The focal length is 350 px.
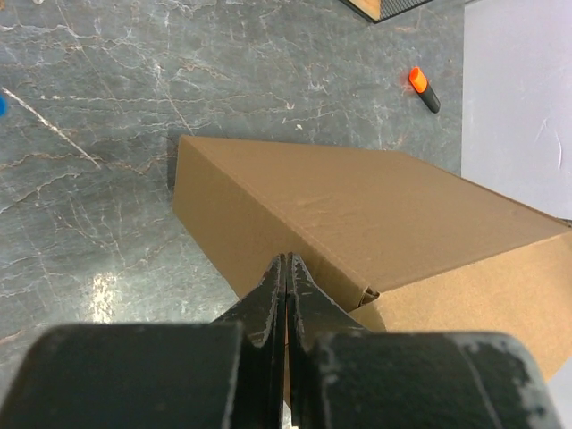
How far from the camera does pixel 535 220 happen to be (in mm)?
265

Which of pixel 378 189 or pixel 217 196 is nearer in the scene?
pixel 217 196

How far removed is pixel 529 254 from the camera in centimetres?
20.2

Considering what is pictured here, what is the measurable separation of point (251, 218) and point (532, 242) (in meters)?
0.171

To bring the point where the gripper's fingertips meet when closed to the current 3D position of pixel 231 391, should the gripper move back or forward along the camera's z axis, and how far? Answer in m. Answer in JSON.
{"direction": "back", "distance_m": 0.116}

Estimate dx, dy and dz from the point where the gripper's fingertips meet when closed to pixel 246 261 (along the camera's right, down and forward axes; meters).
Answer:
(-0.023, 0.006, 0.041)

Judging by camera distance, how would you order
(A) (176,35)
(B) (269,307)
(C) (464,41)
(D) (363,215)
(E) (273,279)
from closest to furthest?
(B) (269,307)
(E) (273,279)
(D) (363,215)
(A) (176,35)
(C) (464,41)

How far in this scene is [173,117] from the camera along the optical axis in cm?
28.1

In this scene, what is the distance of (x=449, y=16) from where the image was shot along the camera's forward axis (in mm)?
672

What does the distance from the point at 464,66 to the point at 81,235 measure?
31.42 inches

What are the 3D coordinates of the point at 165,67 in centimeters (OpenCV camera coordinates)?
(-9.9, -11.7, 27.5)

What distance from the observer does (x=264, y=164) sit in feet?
0.769

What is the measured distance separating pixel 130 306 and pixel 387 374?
0.884 feet

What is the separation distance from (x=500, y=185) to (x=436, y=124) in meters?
0.211

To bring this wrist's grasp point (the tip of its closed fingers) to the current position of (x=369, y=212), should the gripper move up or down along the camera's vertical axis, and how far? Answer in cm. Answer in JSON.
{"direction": "up", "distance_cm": 2.1}

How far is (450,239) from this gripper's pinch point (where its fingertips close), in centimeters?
9.4

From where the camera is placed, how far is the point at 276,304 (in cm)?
9.1

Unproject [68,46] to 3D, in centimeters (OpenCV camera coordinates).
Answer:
(-14.6, -11.2, 22.7)

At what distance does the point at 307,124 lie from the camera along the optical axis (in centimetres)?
39.4

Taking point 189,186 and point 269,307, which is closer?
point 269,307

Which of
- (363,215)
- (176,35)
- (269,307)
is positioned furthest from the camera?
(176,35)

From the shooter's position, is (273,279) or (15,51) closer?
(273,279)

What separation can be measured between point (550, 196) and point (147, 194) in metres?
0.724

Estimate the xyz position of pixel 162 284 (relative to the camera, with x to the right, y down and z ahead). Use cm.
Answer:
(-10.3, 5.5, 27.9)

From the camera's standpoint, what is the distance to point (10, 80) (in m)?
0.207

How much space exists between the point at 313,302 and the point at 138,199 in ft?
0.703

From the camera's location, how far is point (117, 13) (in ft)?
0.813
